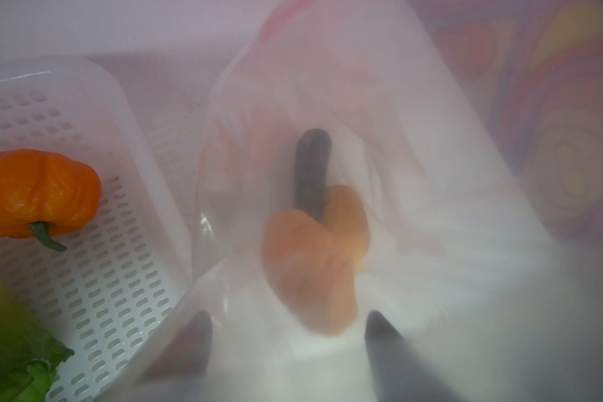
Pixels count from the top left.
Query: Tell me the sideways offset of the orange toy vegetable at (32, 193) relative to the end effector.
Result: That's 185 millimeters to the left.
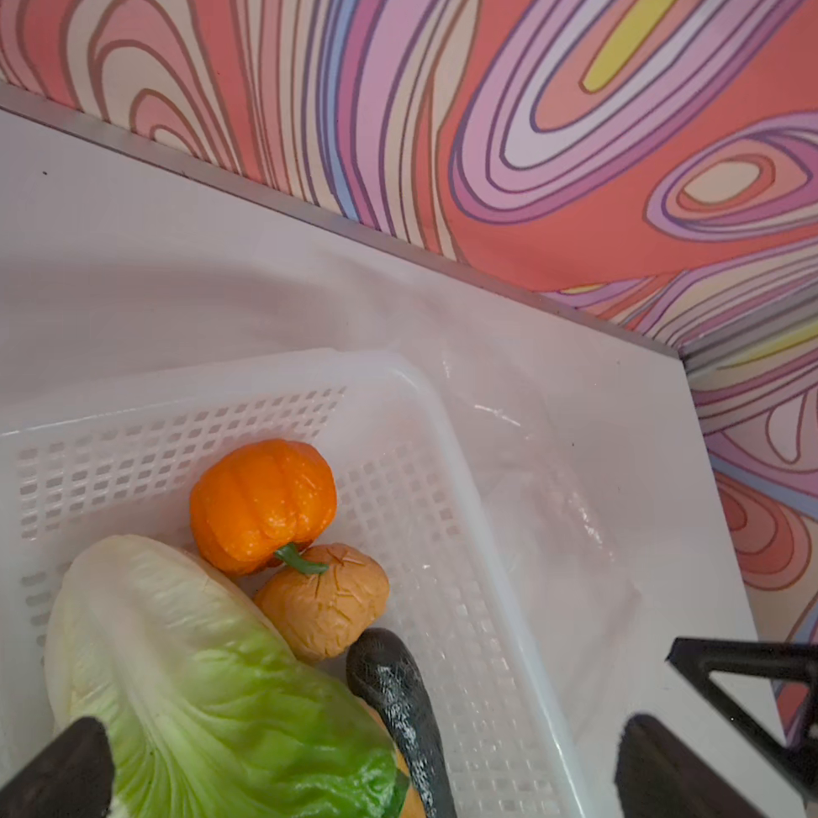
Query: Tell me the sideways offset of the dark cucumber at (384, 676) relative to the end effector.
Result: That's 15 millimeters to the right.
